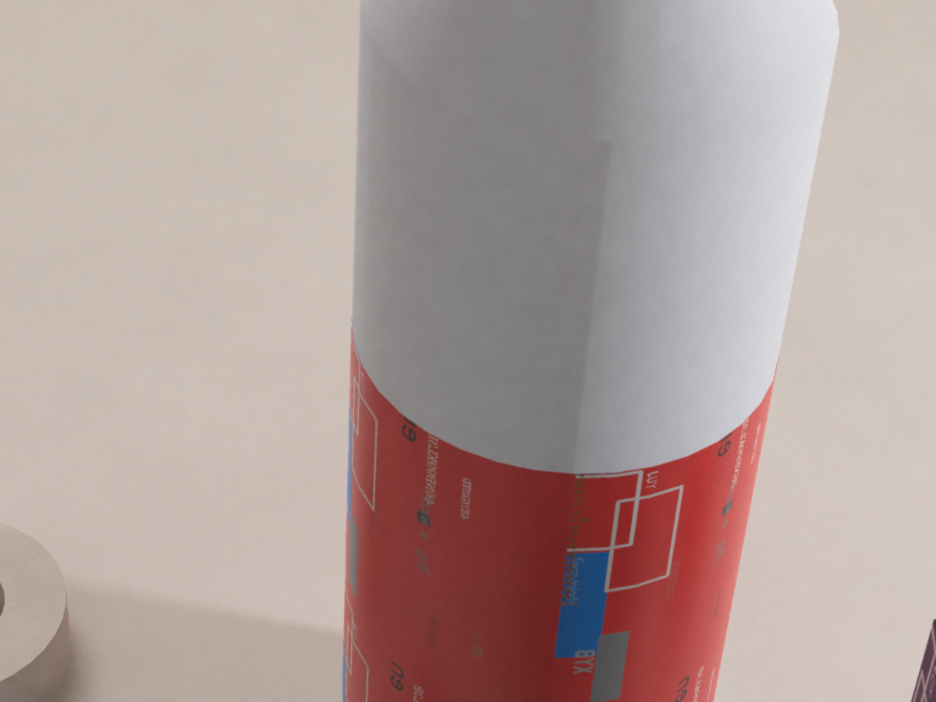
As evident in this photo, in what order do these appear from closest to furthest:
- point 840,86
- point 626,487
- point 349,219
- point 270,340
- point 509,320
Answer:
point 509,320 < point 626,487 < point 270,340 < point 349,219 < point 840,86

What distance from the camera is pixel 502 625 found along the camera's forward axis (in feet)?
1.50

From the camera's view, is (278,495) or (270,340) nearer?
(278,495)

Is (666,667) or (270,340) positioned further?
(270,340)

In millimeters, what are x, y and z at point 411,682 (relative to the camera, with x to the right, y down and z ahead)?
(-12, 72, 483)

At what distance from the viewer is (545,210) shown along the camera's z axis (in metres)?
0.39

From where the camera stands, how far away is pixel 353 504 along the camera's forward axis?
0.48m

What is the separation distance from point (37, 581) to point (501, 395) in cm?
21.0

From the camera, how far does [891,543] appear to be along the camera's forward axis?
2.093ft

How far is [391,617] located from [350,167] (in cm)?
31.0

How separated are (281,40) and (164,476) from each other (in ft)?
0.76

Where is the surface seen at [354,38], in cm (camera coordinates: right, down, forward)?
(-4.2, -11.5, 82.3)

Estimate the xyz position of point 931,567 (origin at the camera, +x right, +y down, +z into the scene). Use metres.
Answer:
(0.131, 0.061, 0.631)

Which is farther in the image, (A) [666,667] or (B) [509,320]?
(A) [666,667]

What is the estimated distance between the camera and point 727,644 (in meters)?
0.60

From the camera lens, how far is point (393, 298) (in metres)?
0.42

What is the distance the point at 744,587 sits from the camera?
62.2 centimetres

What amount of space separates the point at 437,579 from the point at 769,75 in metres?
0.13

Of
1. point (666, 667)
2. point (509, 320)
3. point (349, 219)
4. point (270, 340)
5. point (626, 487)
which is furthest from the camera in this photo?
point (349, 219)

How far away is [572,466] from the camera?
1.400 ft

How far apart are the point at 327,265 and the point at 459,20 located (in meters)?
0.34

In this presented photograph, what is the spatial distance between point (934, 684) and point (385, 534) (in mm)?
135

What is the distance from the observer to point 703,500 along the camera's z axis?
446 millimetres
